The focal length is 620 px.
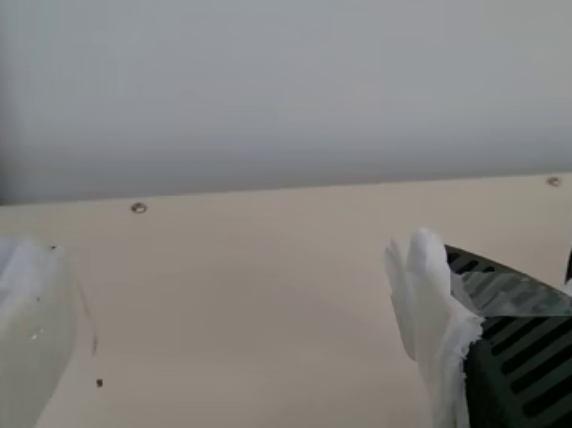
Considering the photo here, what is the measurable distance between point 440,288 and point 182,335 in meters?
0.349

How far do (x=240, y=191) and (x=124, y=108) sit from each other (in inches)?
5.73

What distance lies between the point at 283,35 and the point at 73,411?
372 millimetres

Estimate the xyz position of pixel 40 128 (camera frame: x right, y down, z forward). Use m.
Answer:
(-0.223, -0.077, 0.563)

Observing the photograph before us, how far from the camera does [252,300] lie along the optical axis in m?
0.469

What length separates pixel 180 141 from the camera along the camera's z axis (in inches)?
23.74

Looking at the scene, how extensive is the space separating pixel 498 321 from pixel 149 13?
1.641 ft

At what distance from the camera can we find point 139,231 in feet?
1.731

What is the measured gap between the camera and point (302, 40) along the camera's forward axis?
0.580 metres

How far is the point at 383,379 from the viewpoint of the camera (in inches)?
16.43

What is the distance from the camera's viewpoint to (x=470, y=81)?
64.1 centimetres

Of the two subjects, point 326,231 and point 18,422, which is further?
point 326,231

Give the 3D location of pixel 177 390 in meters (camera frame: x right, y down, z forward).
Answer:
(-0.070, 0.115, 0.391)

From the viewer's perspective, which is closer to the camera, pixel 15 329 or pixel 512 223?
pixel 15 329

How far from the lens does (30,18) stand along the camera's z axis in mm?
515

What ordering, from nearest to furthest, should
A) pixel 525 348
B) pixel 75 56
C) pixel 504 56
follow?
pixel 525 348 < pixel 75 56 < pixel 504 56

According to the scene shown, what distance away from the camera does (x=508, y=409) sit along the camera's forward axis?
0.268 ft

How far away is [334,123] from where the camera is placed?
0.632 meters

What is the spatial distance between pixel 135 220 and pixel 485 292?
0.467m

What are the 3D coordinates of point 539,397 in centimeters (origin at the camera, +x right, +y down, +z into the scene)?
(3.5, 2.5, 8.3)

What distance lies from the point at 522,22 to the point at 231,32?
0.288 metres

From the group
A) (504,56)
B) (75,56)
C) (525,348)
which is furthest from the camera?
(504,56)

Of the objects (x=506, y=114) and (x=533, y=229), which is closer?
(x=533, y=229)
